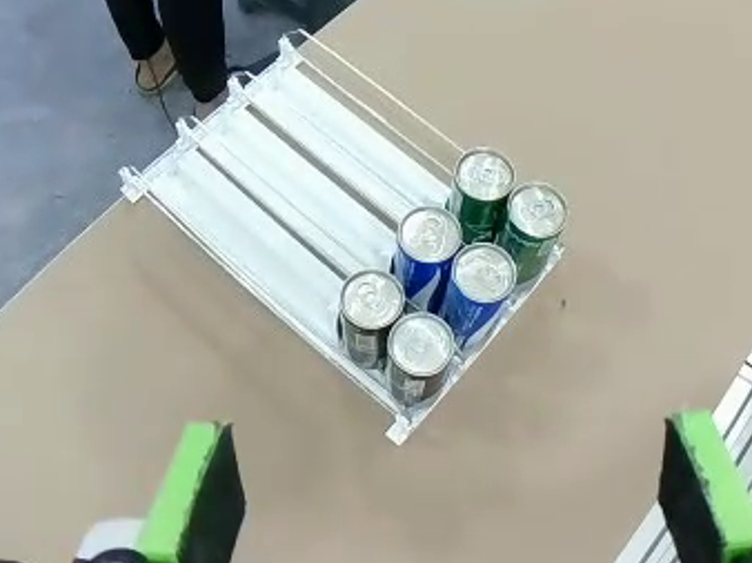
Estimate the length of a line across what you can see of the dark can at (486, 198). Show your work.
Actual size ≈ 4.7 cm
Edges: (453, 190), (507, 204)
Size in pixels = sqrt((507 - 453)^2 + (204 - 190)^2) = 56 px
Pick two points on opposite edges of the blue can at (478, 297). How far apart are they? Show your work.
Actual size ≈ 4.7 cm
Edges: (451, 281), (501, 310)
Size in pixels = sqrt((501 - 451)^2 + (310 - 281)^2) = 58 px
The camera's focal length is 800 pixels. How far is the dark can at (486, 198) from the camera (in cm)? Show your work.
Distance from the camera = focal length * actual size / size in pixels = 800 * 4.7 / 56 = 67.1 cm
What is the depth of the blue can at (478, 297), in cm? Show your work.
Distance from the camera = focal length * actual size / size in pixels = 800 * 4.7 / 58 = 64.8 cm
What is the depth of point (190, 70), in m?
1.616
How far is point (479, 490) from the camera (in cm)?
68.2
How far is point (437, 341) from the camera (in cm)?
61.8
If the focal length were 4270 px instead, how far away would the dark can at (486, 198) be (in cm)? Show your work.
Distance from the camera = focal length * actual size / size in pixels = 4270 * 4.7 / 56 = 358.4 cm
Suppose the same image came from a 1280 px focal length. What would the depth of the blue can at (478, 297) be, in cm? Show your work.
Distance from the camera = focal length * actual size / size in pixels = 1280 * 4.7 / 58 = 103.7 cm
